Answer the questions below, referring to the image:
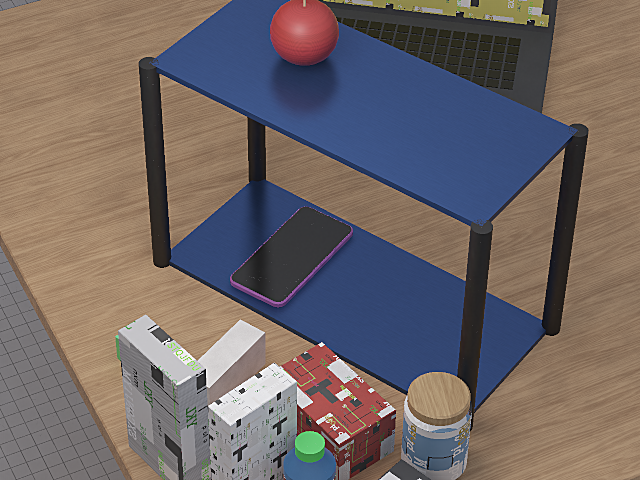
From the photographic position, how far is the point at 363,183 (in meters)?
2.283

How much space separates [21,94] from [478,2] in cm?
62.8

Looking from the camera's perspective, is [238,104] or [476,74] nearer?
[238,104]

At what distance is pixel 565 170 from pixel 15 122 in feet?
2.585

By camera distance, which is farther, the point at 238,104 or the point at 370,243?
the point at 370,243

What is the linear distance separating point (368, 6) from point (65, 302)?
2.180 ft

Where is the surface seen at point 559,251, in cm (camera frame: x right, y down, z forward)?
(26.2, 1.3, 200.4)

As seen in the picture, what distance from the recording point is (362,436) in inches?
75.08

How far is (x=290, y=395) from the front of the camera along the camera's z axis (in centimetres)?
181.9

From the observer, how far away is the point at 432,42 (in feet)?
8.114

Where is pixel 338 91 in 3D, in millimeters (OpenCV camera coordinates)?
(20, -158, 1941)

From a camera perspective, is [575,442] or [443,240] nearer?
[575,442]

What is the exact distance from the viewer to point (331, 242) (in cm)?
218.2

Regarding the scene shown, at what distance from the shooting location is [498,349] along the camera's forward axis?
6.788ft

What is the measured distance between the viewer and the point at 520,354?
6.770ft

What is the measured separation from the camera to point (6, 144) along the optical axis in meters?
2.331

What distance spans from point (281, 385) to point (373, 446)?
17.3 cm
